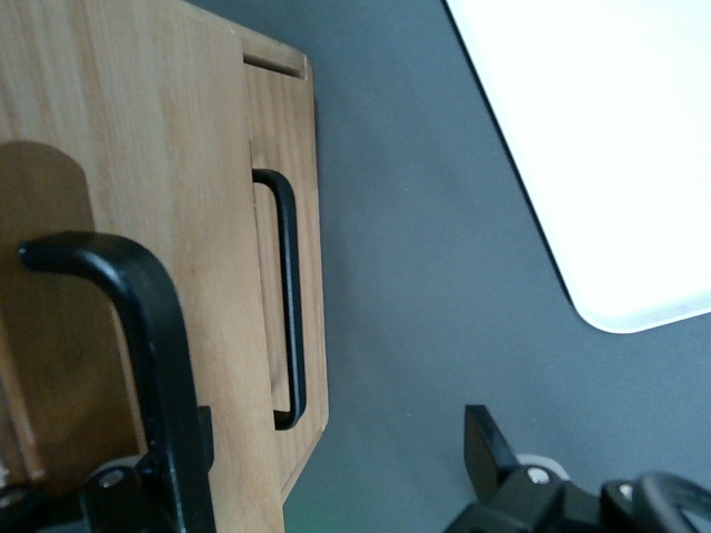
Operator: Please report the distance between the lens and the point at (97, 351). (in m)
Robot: 0.126
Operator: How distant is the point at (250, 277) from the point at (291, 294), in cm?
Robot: 5.8
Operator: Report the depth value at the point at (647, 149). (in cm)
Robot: 29.3
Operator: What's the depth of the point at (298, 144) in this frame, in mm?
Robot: 323
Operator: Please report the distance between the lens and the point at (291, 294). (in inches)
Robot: 10.0
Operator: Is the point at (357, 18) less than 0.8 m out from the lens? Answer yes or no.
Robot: yes
